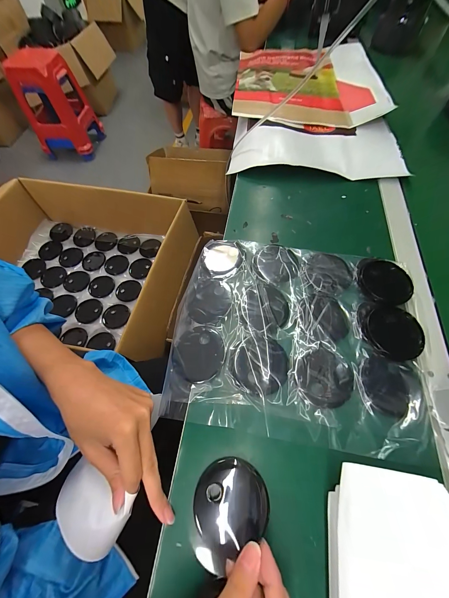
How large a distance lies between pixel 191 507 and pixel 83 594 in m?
0.224

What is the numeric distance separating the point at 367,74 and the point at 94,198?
129.1 centimetres

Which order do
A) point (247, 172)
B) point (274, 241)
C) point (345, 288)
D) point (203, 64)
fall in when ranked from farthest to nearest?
point (203, 64)
point (247, 172)
point (274, 241)
point (345, 288)

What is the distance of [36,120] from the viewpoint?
171.2 cm

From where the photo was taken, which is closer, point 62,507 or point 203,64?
point 62,507

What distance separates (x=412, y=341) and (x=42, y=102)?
100.59 inches

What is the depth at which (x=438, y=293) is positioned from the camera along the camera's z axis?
74.7 centimetres

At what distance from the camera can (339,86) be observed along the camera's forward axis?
683 mm

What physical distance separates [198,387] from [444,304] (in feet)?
2.855

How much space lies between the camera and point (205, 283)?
14.41 inches

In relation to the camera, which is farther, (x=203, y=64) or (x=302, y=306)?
(x=203, y=64)

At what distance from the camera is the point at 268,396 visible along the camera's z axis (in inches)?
11.31

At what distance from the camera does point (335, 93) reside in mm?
662

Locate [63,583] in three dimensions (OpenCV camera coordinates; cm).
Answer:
(-20.2, 35.7, 28.9)

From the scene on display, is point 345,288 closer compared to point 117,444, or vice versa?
point 117,444

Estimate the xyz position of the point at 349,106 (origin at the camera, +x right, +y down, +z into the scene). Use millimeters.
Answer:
(362, -558, 667)

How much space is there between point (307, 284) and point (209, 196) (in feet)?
2.525

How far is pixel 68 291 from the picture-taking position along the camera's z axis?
2.359ft

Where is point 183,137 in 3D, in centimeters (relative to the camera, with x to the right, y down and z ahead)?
(-29.8, -117.6, 168.2)

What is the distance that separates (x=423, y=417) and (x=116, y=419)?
350 millimetres

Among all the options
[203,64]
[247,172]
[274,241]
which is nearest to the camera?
[274,241]

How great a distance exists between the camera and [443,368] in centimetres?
30.4

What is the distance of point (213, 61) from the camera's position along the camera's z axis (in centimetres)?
103.4
